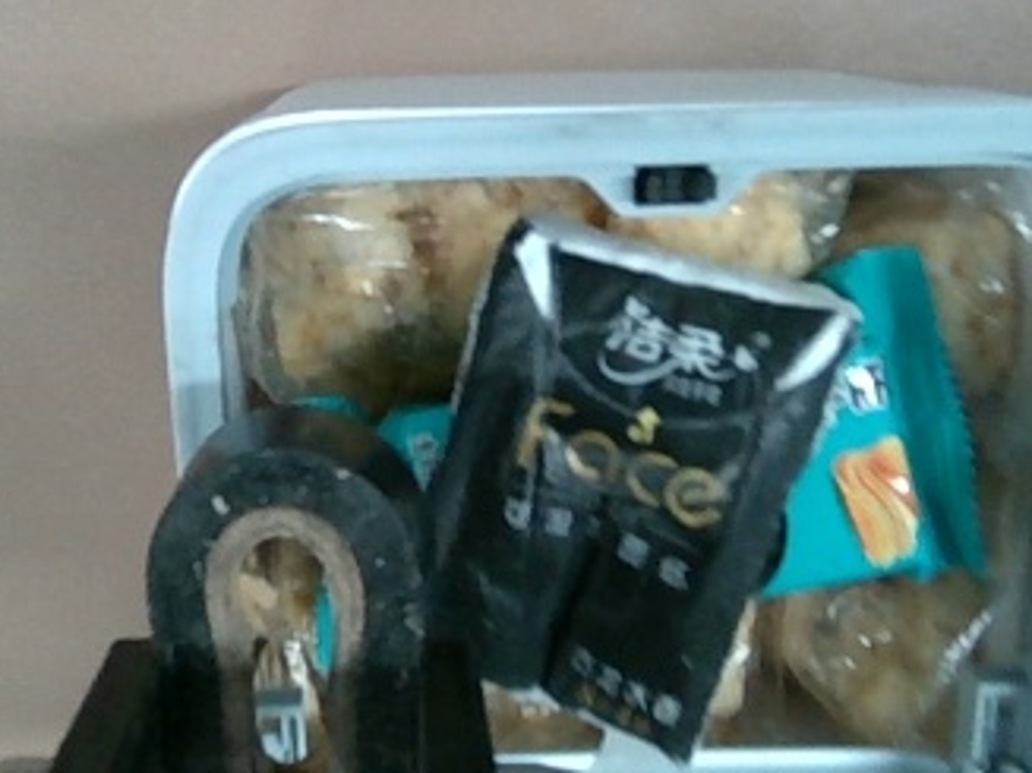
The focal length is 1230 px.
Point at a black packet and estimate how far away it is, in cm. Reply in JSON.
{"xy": [642, 392], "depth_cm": 18.5}
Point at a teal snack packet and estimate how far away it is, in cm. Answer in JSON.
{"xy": [885, 503], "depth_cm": 19.5}
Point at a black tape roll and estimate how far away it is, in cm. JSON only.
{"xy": [298, 471], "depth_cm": 14.9}
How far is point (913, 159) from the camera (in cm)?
16.5
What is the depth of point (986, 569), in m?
0.20
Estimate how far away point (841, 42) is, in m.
0.28
